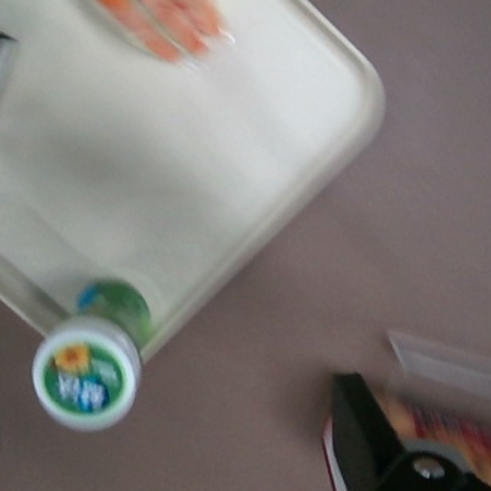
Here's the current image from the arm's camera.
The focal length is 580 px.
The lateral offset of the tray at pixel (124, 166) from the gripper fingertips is 4.2 cm left.
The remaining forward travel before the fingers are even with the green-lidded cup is 13.9 cm.
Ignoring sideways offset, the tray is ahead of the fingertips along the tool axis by 21.7 cm.
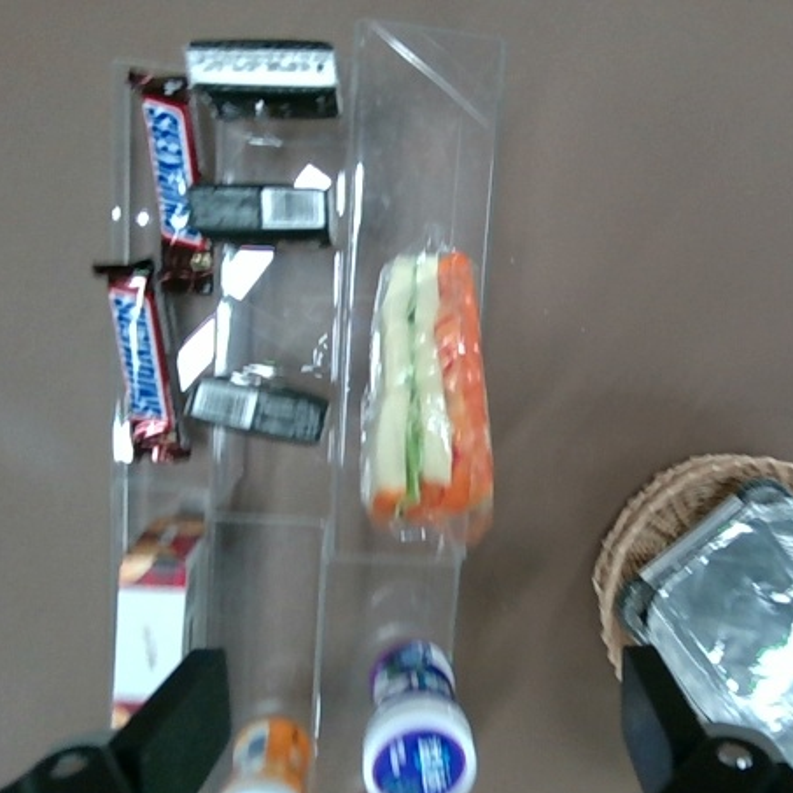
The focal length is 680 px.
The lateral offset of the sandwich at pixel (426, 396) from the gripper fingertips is 1.2 cm left.
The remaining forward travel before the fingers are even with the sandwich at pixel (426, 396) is 15.4 cm.
